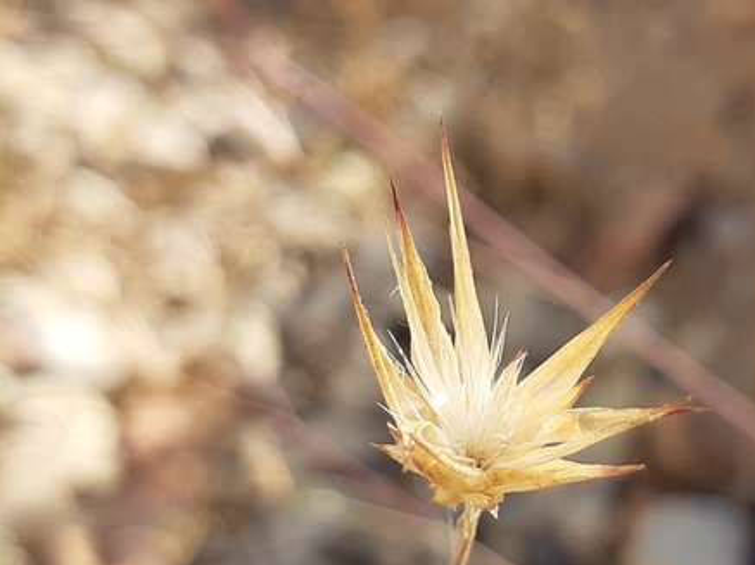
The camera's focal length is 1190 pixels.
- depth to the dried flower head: 56 millimetres
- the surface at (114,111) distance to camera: 110 millimetres
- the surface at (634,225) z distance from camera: 110 millimetres
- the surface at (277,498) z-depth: 95 millimetres
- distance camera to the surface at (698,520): 94 millimetres
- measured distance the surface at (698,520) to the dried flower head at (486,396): 43 millimetres
